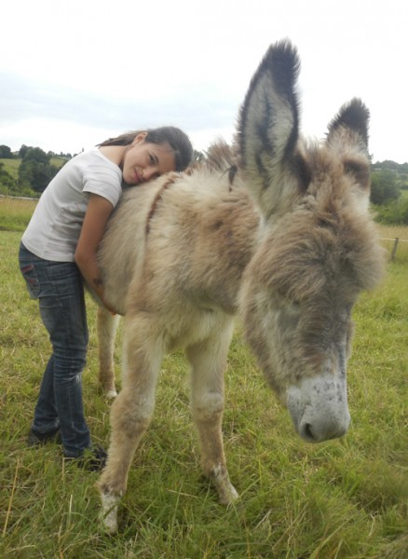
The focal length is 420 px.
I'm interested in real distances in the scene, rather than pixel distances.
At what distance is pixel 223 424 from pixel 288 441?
0.52 m

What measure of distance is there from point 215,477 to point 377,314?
15.3 feet

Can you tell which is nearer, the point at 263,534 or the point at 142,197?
the point at 263,534

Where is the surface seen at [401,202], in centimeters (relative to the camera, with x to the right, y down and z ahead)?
(1036, -402, 2194)

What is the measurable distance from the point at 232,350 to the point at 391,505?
2.41m

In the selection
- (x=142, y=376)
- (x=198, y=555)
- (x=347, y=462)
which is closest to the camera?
(x=198, y=555)

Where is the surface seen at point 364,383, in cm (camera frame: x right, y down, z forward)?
(151, 97, 393)

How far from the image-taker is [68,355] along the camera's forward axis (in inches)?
99.6

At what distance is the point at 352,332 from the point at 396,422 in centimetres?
203

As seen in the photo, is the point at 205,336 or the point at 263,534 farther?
the point at 205,336

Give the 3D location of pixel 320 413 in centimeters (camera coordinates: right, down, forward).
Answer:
(44, 50, 157)

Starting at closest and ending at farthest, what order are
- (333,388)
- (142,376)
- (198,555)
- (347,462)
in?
(333,388)
(198,555)
(142,376)
(347,462)

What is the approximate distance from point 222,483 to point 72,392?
1068mm

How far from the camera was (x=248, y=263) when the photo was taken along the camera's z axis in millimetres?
1943

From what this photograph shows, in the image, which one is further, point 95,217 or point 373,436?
point 373,436

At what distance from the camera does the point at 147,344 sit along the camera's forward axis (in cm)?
229

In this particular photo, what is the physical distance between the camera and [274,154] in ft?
5.69

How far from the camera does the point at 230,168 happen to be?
7.36 ft

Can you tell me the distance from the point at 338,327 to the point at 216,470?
4.76 ft

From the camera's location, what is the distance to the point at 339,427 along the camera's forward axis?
158 cm

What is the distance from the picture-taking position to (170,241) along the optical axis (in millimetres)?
2312

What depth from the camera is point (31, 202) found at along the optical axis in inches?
720

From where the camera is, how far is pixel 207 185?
2322 millimetres
